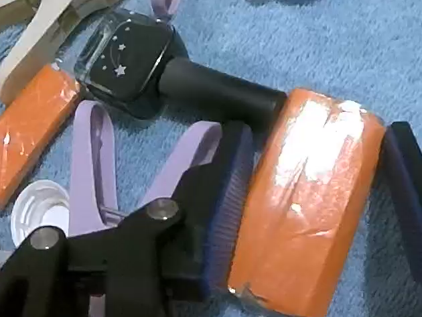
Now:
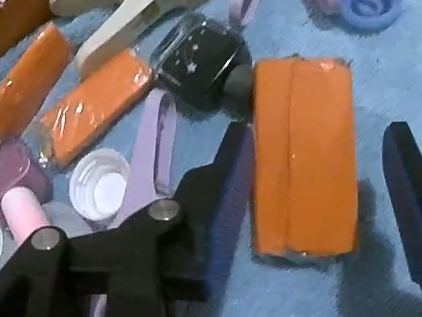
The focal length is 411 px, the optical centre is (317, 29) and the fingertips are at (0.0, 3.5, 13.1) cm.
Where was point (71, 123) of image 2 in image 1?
[0, 157]
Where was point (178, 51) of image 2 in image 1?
[104, 55]
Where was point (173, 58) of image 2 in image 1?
[99, 64]
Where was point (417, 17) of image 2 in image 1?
out of view
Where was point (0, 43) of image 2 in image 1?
out of view
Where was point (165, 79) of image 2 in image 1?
[94, 89]
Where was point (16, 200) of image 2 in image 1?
out of view
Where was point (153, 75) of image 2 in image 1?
[81, 87]
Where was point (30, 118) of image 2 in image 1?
out of view
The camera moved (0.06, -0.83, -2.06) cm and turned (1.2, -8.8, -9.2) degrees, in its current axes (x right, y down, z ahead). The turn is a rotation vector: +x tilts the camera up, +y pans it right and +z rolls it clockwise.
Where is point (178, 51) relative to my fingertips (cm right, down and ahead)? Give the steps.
Match in image 1: (104, 55)
Lens distortion: too large to triangulate
Depth ~ 16.4 cm
Right of the camera ~ -5.8 cm
Down from the camera ~ 0.9 cm
Offset = (right, down, depth) - fingertips = (-5.8, 0.9, 16.4) - (0.0, 3.5, 13.1) = (-5.8, -2.6, 3.3) cm
Between the fingers? no
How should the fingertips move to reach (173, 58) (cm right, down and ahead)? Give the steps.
Match in image 1: (99, 64)
Lens distortion: too large to triangulate
Depth ~ 16.2 cm
Right of the camera ~ -5.9 cm
Down from the camera ~ 1.2 cm
Offset = (right, down, depth) - fingertips = (-5.9, 1.2, 16.2) - (0.0, 3.5, 13.1) = (-5.9, -2.3, 3.1) cm
Between the fingers? no
